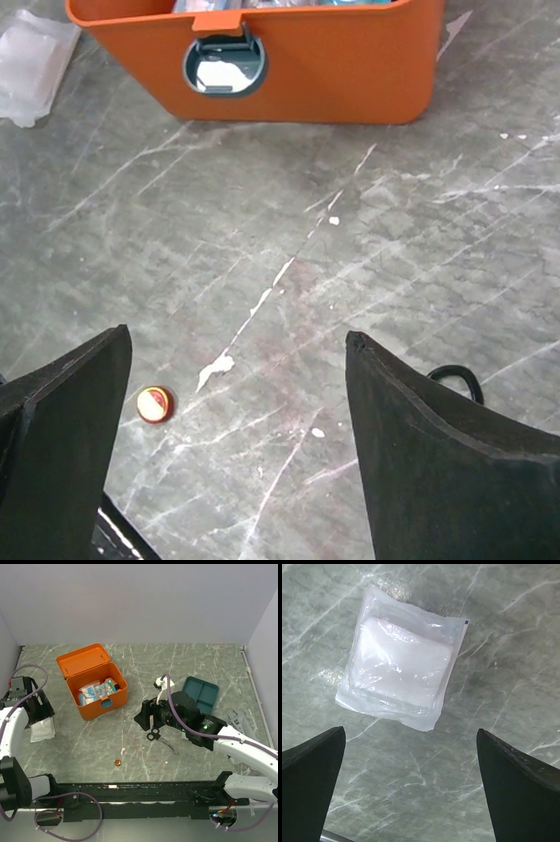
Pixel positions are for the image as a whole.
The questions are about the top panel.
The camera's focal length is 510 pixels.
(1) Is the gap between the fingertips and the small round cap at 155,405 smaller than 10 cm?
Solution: nope
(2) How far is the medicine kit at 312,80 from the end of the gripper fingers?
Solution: about 21.8 cm
